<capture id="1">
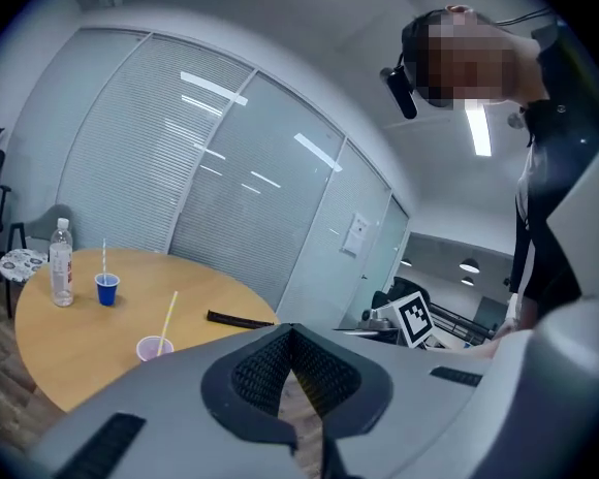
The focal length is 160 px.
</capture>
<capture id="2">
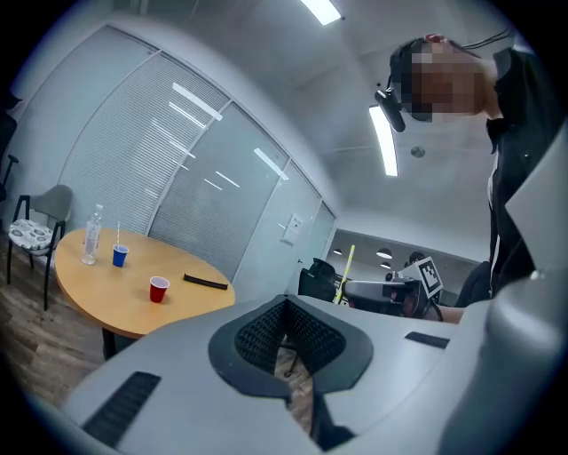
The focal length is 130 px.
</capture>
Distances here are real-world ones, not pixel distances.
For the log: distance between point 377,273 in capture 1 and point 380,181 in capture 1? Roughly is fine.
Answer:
My estimate is 5 feet.
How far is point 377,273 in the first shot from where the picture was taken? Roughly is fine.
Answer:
I'd estimate 8 feet.
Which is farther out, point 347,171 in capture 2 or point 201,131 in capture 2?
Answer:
Farther: point 347,171 in capture 2
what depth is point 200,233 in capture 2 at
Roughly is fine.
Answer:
Somewhere near 4 feet.
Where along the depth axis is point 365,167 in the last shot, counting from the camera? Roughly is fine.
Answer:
Somewhere near 8 feet.
